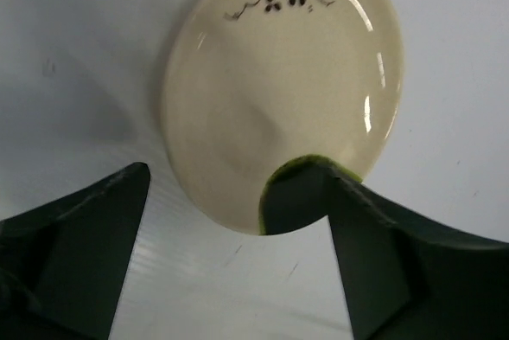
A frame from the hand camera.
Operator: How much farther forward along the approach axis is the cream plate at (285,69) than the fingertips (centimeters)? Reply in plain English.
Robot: Around 6.0 cm to go.
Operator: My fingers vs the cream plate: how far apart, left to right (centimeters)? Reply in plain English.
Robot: Should be 2.6 cm to the right.
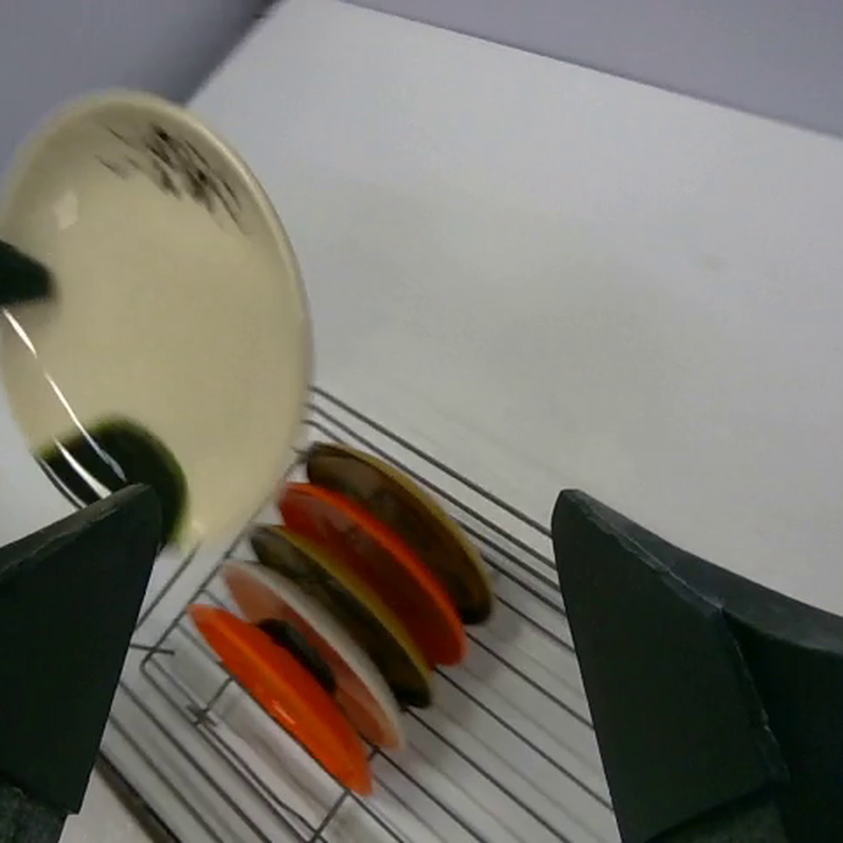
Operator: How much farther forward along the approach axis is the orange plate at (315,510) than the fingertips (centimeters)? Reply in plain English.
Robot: Around 12.3 cm to go.
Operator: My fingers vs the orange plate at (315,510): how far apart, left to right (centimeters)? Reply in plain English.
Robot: Should be 3.0 cm to the left.
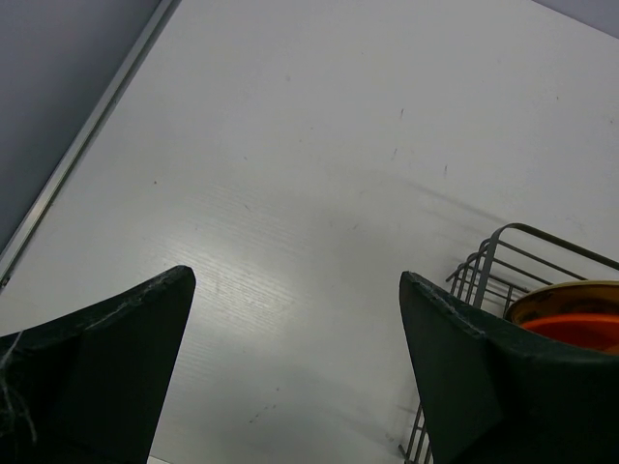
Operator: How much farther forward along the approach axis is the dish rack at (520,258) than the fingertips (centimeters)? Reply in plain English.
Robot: Around 17.2 cm to go.
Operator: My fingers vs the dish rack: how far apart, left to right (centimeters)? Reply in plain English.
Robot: Should be 24.5 cm to the right.
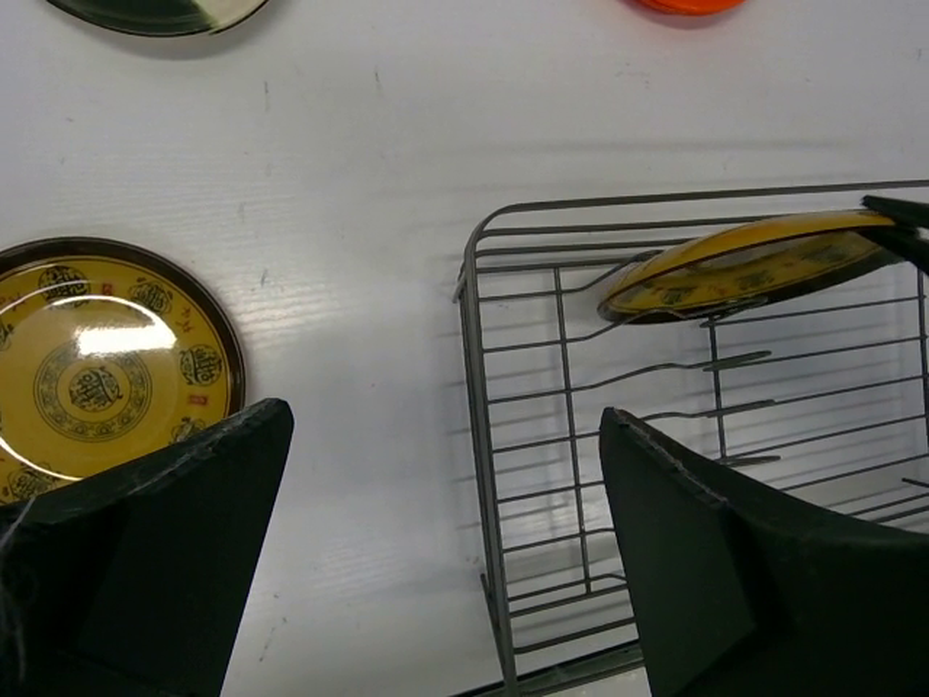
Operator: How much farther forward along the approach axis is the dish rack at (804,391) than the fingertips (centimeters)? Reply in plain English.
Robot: Around 16.7 cm to go.
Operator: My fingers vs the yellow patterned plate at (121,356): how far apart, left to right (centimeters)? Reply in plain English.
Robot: Should be 17.6 cm to the left.
